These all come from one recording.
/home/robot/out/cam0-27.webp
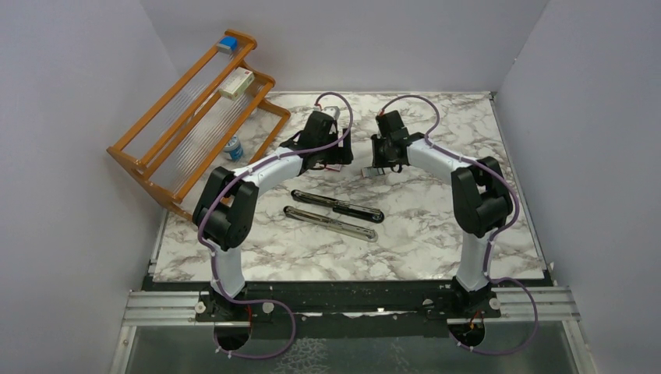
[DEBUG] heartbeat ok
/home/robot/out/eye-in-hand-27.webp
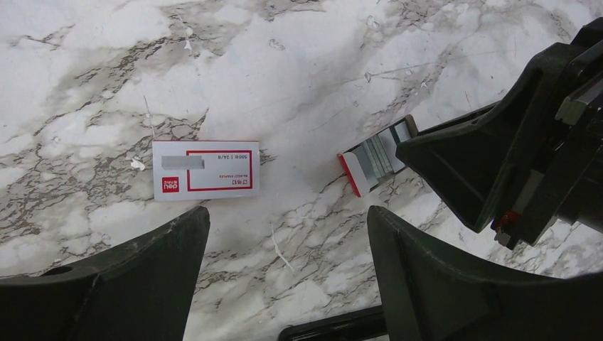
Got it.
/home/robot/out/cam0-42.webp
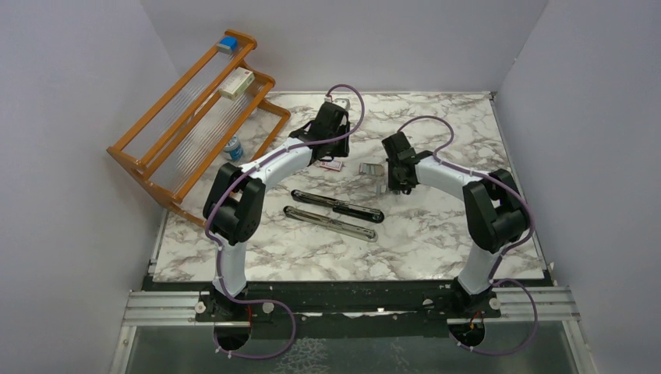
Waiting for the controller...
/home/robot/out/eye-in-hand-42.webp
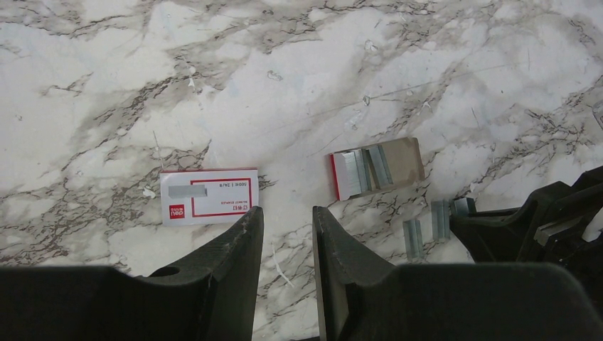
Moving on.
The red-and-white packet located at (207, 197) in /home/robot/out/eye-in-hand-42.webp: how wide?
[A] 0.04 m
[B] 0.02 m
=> [A] 0.04 m
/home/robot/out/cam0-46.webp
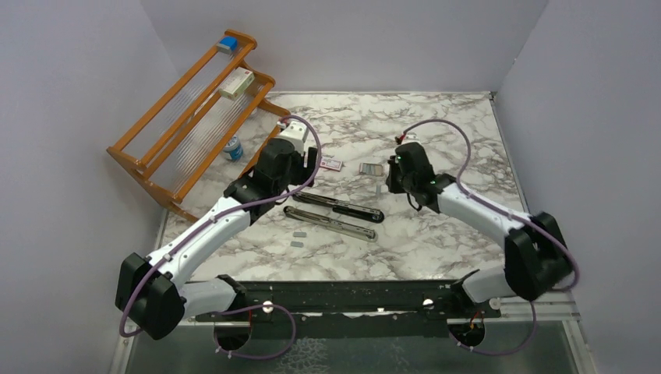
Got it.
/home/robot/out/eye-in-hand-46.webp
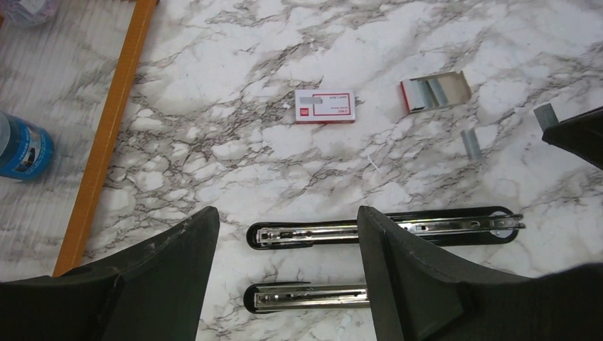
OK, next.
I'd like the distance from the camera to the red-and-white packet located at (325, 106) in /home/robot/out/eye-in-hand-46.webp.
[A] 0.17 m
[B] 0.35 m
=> [B] 0.35 m
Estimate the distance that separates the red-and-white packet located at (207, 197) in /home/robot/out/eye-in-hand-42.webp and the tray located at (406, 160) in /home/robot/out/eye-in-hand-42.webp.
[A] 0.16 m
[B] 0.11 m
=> [A] 0.16 m
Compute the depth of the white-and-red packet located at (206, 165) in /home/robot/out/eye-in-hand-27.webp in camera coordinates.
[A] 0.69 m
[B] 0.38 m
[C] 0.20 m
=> [C] 0.20 m
